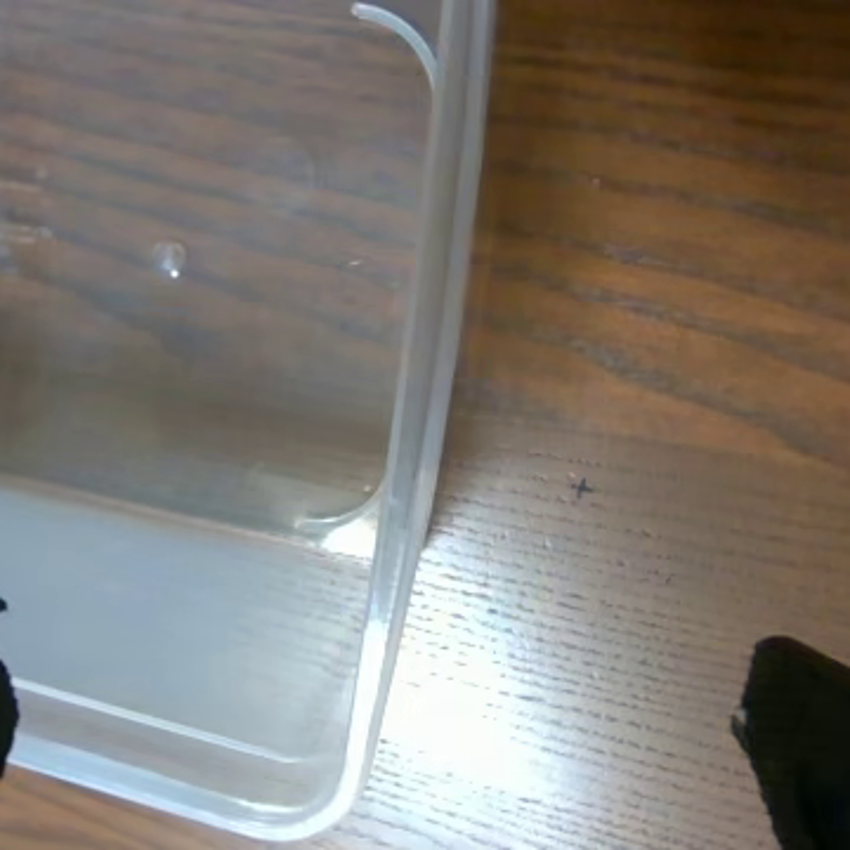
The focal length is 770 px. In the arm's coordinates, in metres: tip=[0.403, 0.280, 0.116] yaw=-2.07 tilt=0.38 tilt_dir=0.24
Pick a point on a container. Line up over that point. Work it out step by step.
Container: at (50, 237)
Going straight down, the gripper lands at: (490, 481)
Gap right in the picture: about -0.137 m
Gap up in the picture: about 0.070 m
Picture right, in the arm's axes = (cos(yaw), sin(yaw)) = (cos(-2.07), sin(-2.07)) = (-0.479, -0.878)
Picture up, in the arm's axes = (-sin(yaw), cos(yaw)) = (0.878, -0.479)
Move = gap right * picture right + gap up * picture up = -0.137 * (-0.479, -0.878) + 0.070 * (0.878, -0.479) = (0.127, 0.087) m
New position = tip + move = (0.403, 0.280) + (0.127, 0.087) = (0.530, 0.367) m
Length of the move = sqrt(0.127^2 + 0.087^2) = 0.154 m
Lined up before the move (within 0.02 m)? 0.154 >= 0.02, so no
